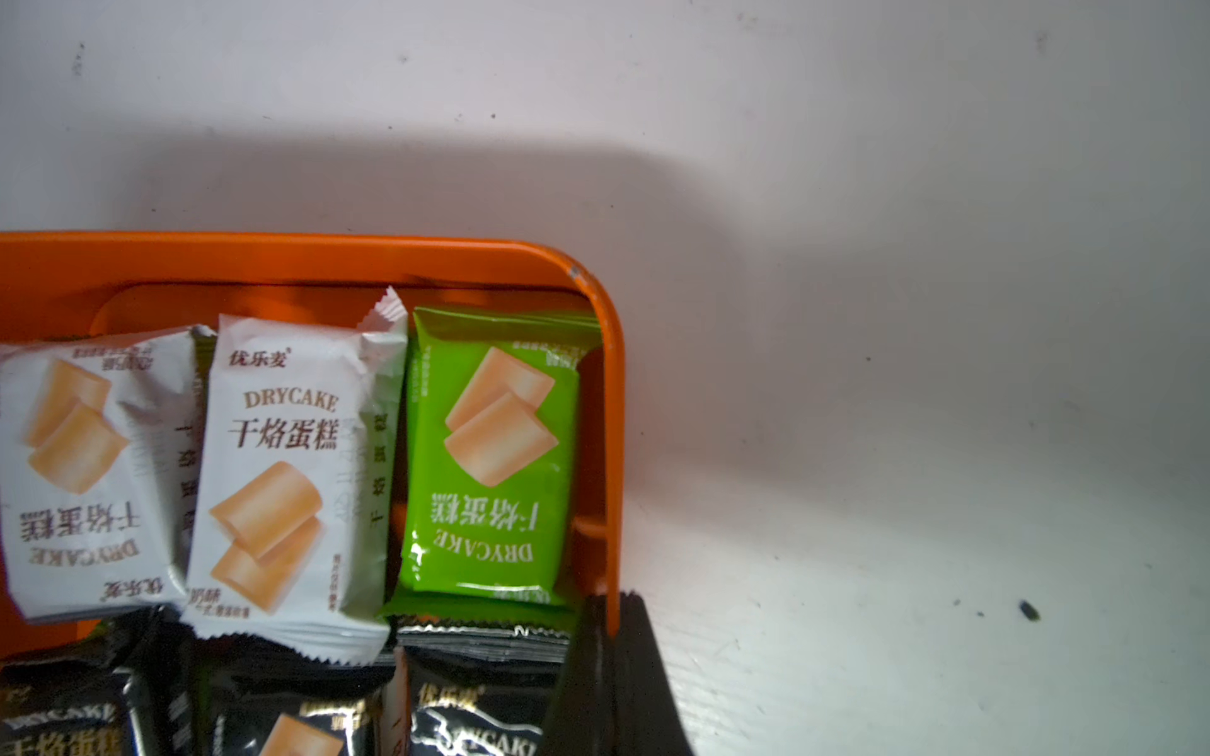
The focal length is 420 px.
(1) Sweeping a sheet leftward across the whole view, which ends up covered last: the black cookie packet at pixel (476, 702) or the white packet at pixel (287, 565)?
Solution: the white packet
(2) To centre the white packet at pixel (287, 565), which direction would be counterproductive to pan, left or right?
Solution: right
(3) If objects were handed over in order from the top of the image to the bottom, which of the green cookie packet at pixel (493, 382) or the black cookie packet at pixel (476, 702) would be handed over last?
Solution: the black cookie packet
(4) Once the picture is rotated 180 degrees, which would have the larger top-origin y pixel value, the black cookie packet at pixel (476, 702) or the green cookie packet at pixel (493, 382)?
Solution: the green cookie packet
